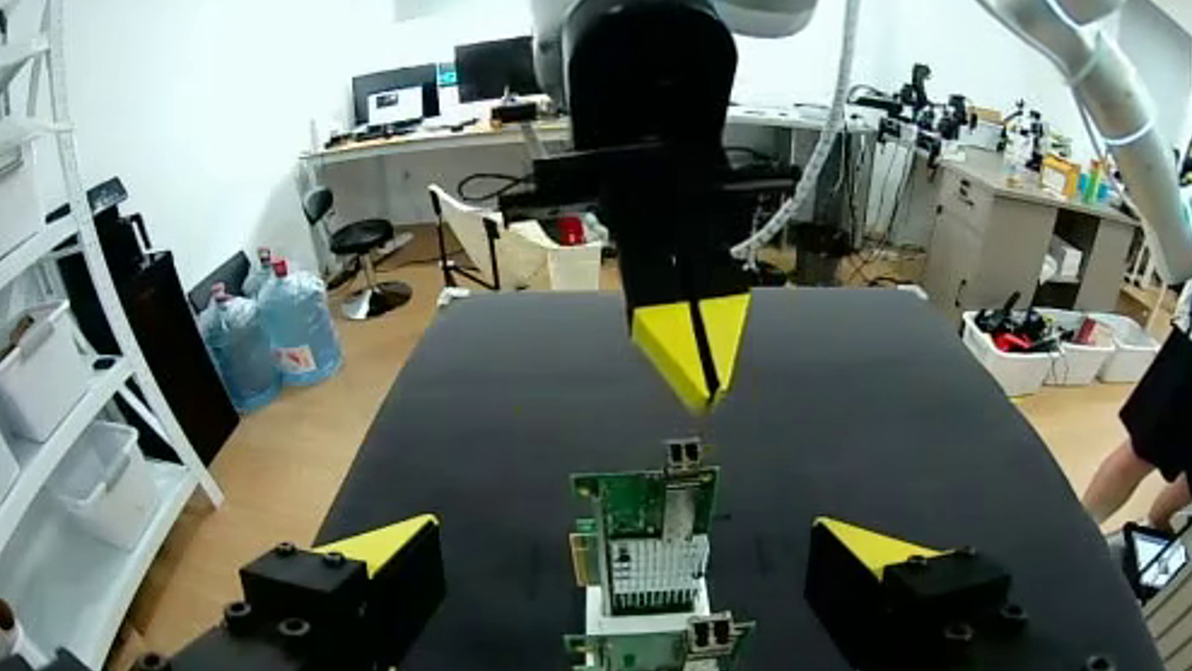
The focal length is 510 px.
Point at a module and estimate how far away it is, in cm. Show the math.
Pixel: (643, 544)
Edge pixels: (575, 527), (708, 527)
Apparent size = 708 − 575 = 133 px
True size ≈ 6.5 cm
Distance from the camera = focal length × true size ÷ apparent size = 510 × 6.5 ÷ 133 = 24.9 cm
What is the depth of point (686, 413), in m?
0.472
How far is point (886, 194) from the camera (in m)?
2.449
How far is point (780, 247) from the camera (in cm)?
264.0
